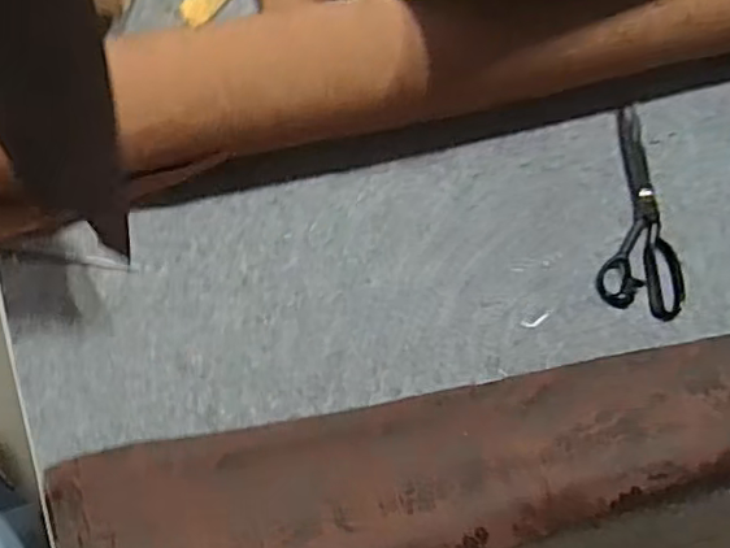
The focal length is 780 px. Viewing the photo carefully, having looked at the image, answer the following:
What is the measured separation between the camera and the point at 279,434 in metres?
0.785

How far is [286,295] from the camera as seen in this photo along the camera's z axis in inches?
32.32

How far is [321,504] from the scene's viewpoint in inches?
29.81

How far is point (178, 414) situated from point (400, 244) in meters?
0.300

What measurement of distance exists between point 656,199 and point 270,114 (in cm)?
45.6

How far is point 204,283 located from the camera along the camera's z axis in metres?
0.799

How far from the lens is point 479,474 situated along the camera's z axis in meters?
0.798

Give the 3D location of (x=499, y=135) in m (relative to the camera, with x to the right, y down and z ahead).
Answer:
(0.141, -0.148, 0.931)

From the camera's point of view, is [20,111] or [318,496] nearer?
[20,111]

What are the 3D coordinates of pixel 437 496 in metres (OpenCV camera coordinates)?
(0.069, 0.223, 0.778)

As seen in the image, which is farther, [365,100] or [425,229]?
[425,229]

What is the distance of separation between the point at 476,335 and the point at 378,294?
0.377ft

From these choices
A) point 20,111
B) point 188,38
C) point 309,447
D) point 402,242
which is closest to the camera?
point 20,111

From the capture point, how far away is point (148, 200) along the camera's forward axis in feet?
2.552

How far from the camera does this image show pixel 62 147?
63.0cm

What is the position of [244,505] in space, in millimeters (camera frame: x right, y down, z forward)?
(-120, 229, 743)

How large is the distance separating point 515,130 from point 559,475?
38.2cm

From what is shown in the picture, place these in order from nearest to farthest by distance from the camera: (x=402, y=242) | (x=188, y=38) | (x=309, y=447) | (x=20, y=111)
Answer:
(x=20, y=111) < (x=188, y=38) < (x=309, y=447) < (x=402, y=242)

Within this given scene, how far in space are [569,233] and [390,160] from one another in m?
0.214

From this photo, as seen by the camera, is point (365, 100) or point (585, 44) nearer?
point (365, 100)

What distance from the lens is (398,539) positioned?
74.8 centimetres

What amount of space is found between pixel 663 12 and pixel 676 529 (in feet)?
4.354

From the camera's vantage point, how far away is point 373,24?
77.9 centimetres
